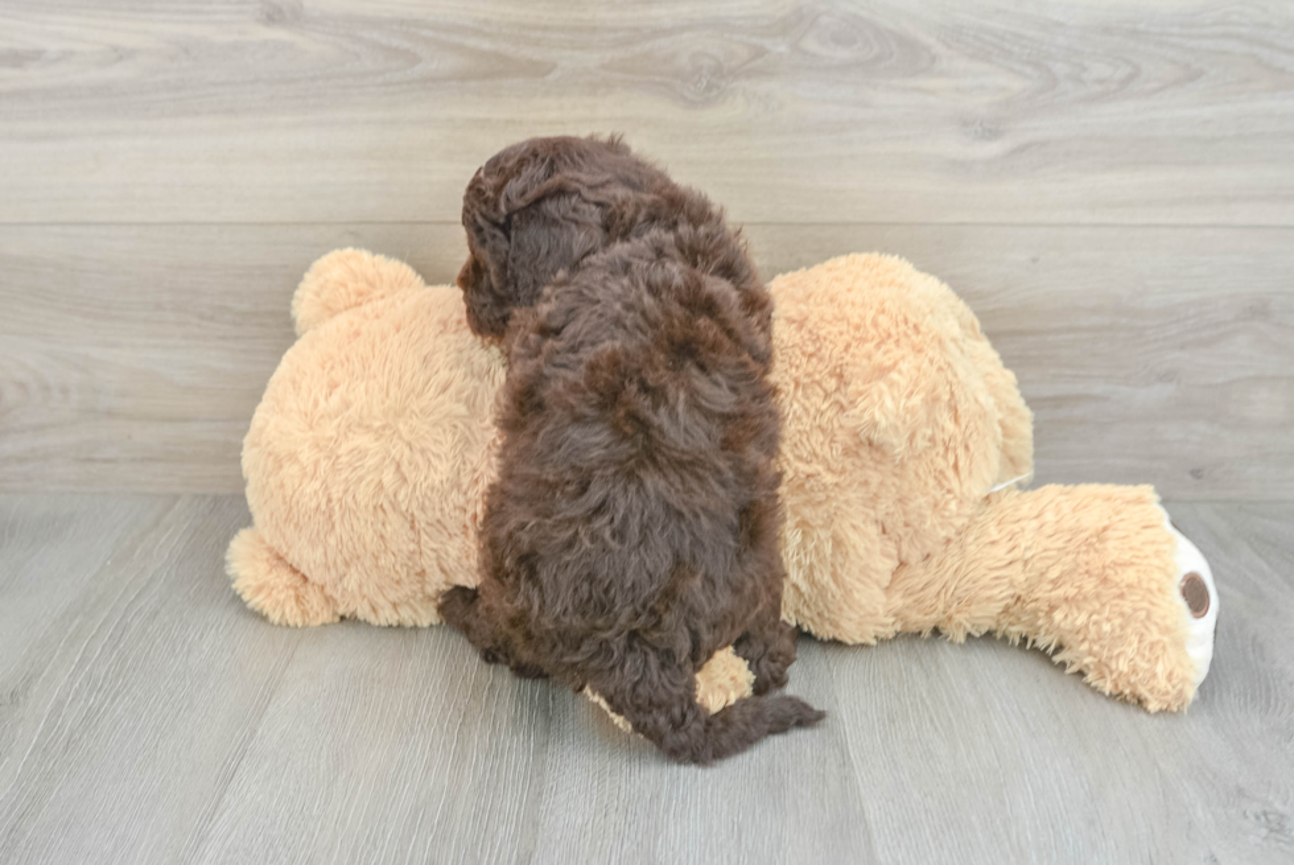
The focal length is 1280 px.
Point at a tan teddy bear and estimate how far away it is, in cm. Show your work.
Location: (843, 461)
Edges: (255, 421), (1199, 553)
Apparent span = √((1199 − 255)² + (553 − 421)²) = 953 px
Physical span ≈ 63.0 cm
Distance = focal length × physical span / apparent span = 1280 × 63.0 / 953 = 84.6 cm
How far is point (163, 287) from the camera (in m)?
0.998
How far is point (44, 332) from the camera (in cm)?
102.0
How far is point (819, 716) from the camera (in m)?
0.803
